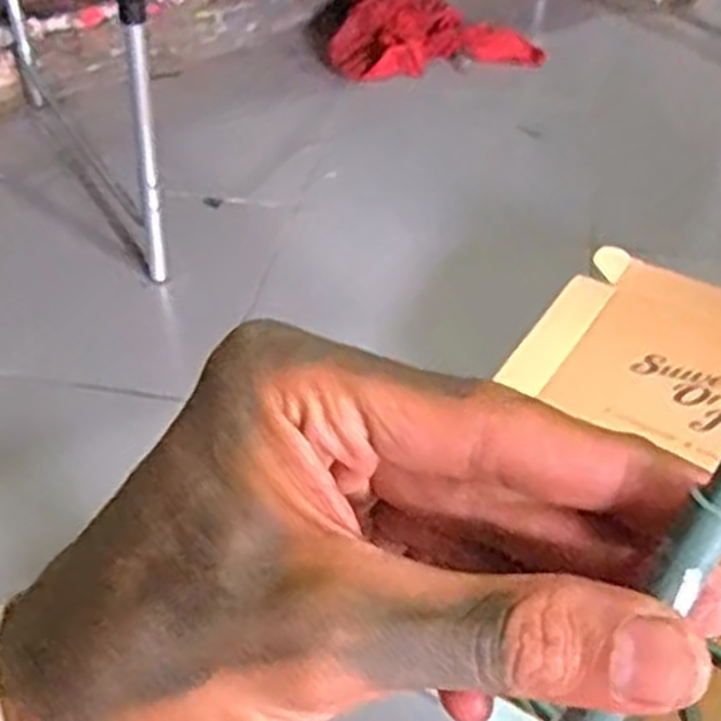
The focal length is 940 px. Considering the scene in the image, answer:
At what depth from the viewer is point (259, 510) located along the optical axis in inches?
7.03

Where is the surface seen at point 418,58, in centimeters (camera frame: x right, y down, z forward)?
(9.2, -47.7, 155.6)

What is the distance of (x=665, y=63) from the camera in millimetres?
1686

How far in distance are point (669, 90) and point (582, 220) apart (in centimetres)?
26.6

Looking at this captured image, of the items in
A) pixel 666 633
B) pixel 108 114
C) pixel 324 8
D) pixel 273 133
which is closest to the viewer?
pixel 666 633

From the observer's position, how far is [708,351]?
3.129 feet

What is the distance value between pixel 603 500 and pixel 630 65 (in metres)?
1.720

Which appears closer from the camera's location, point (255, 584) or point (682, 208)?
point (255, 584)

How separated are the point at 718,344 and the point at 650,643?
2.839ft

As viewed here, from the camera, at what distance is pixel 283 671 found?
162mm

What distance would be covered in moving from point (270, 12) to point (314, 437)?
158.3cm

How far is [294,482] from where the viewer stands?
0.179 metres

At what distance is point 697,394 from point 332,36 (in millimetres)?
970

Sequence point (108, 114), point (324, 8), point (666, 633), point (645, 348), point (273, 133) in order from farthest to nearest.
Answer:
point (324, 8) → point (108, 114) → point (273, 133) → point (645, 348) → point (666, 633)

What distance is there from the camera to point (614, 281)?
40.57 inches

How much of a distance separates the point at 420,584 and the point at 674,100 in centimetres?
166.9

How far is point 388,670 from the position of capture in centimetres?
16.1

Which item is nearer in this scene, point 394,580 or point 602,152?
point 394,580

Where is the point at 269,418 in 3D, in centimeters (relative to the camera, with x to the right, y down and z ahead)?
(-1.7, 1.1, 18.0)

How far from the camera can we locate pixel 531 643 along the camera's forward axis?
0.519 feet

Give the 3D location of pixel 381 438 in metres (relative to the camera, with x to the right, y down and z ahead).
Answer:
(0.004, 0.015, 0.180)

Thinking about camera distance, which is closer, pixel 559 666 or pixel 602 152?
pixel 559 666

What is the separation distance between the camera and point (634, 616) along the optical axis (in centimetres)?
15.8
